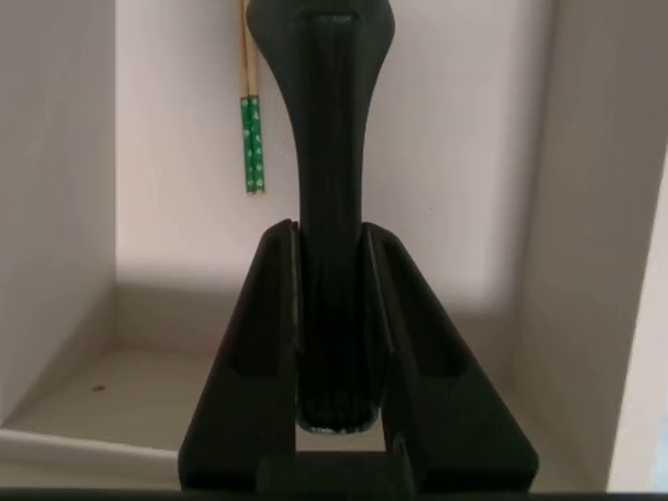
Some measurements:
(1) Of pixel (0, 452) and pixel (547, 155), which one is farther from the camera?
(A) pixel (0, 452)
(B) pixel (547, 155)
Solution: (B) pixel (547, 155)
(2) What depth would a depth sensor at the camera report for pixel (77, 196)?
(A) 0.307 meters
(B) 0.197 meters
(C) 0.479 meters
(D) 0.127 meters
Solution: (A) 0.307 meters
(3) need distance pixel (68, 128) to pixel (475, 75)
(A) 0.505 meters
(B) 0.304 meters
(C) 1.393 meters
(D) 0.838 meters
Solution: (B) 0.304 meters
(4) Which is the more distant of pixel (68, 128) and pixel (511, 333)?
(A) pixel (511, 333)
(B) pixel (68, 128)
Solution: (A) pixel (511, 333)
